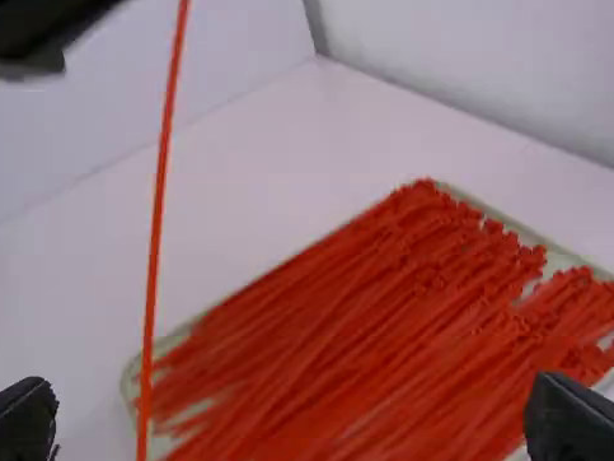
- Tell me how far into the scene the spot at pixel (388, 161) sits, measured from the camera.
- 59.8 centimeters.
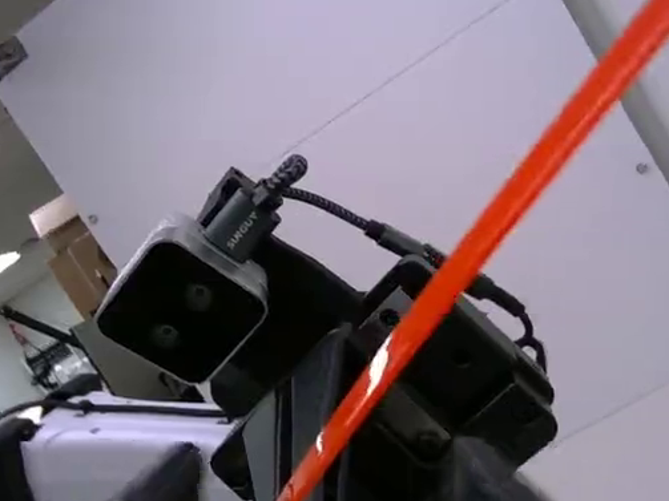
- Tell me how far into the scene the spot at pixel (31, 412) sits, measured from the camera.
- 31.1 centimeters.
